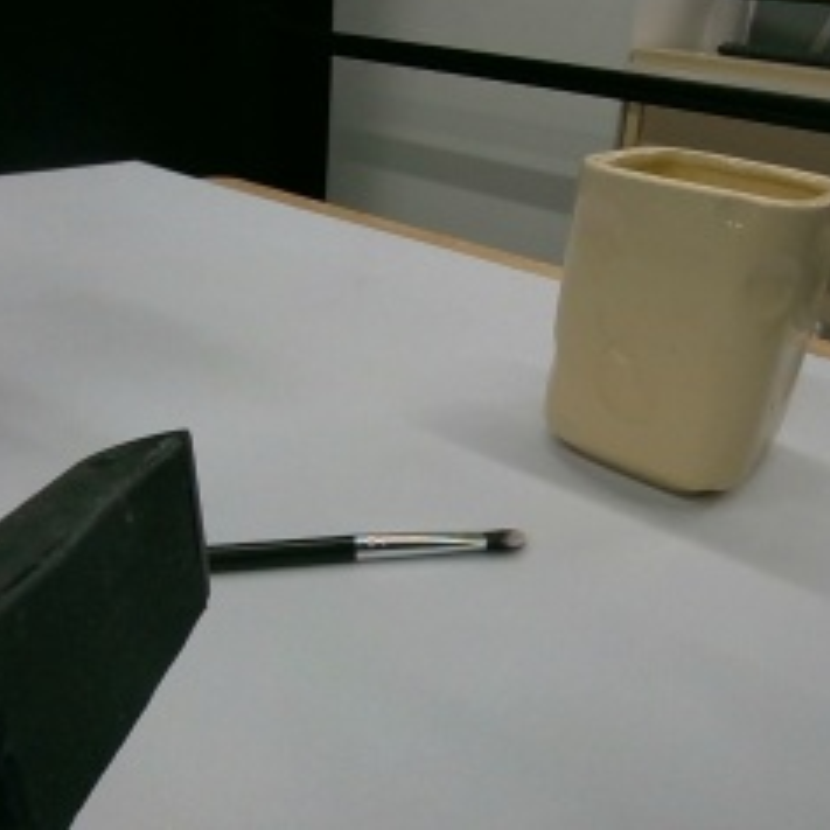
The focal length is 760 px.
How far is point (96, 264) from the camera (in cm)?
43.8
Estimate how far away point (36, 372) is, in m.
0.313
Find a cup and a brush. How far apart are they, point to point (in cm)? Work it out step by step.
Cup: at (691, 320), depth ~ 24.3 cm
Brush: at (365, 551), depth ~ 23.0 cm
Offset in the image plane ~ 12.5 cm
Depth offset = 24.3 - 23.0 = 1.3 cm
Straight-line distance = sqrt(offset in the image plane**2 + depth offset**2) = sqrt(12.5**2 + 1.3**2) = 12.6 cm
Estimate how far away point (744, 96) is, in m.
1.055
